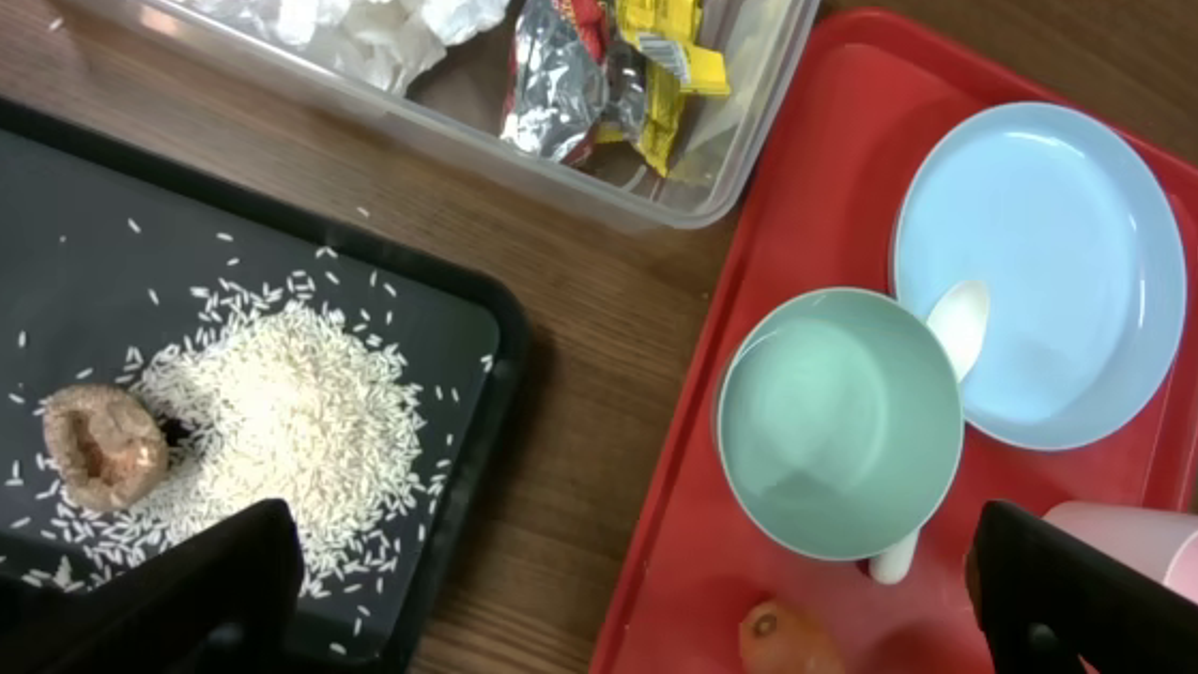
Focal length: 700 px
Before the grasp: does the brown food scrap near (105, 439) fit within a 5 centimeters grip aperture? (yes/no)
Yes.
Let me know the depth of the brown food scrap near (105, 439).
26.3 centimeters.
